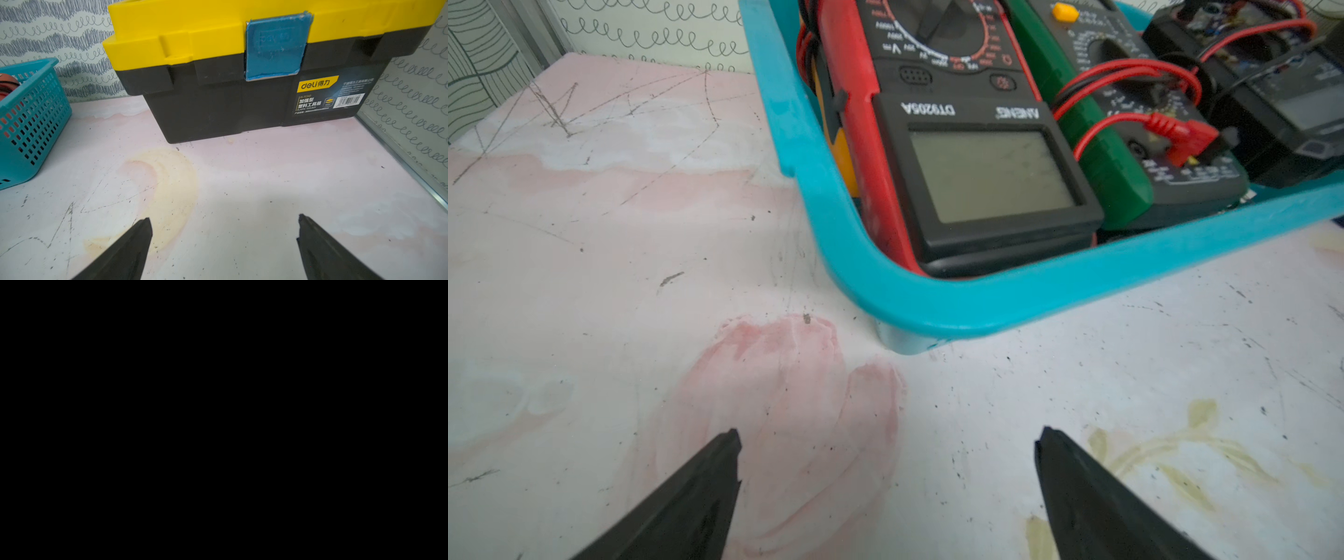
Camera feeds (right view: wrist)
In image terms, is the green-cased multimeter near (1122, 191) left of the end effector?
No

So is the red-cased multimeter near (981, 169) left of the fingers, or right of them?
Right

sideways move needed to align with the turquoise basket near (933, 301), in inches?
0.4 inches right

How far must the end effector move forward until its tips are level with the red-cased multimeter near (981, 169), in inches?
1.9 inches

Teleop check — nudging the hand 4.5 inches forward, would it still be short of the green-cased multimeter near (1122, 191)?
No

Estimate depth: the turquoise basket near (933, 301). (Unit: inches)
2.8 inches

